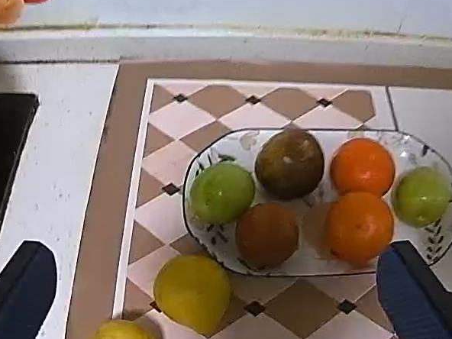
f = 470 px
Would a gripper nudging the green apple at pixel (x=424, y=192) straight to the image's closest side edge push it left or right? right
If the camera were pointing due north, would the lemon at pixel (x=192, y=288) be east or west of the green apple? west
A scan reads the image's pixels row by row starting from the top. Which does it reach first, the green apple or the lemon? the green apple
